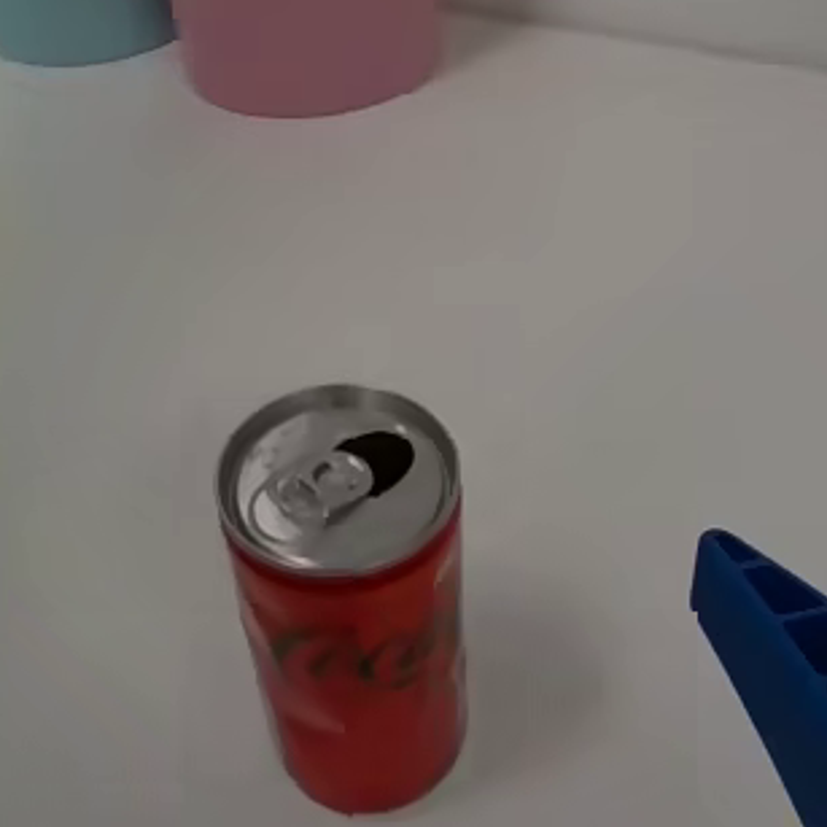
Edge to edge, how wide is the aluminum can at column 343, row 596? 49 millimetres
depth of the aluminum can at column 343, row 596 210 millimetres
